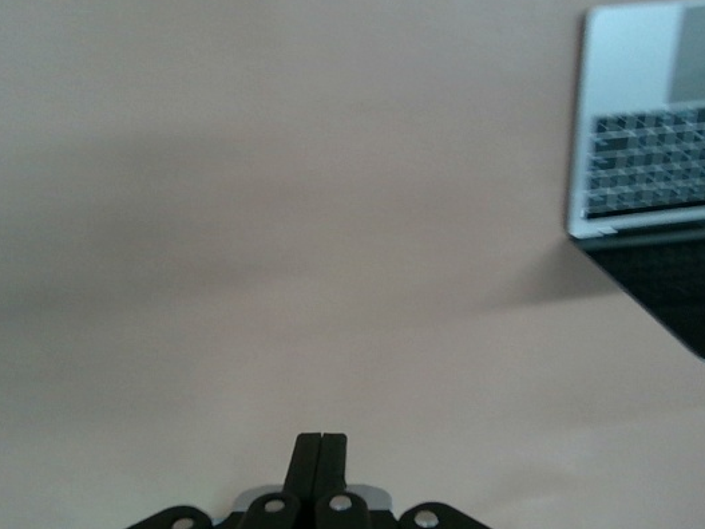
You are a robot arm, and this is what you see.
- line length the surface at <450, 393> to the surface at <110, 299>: 14.9 inches.
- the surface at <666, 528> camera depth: 29.1 inches.
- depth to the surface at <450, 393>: 23.5 inches.
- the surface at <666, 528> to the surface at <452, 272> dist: 21.7 inches.
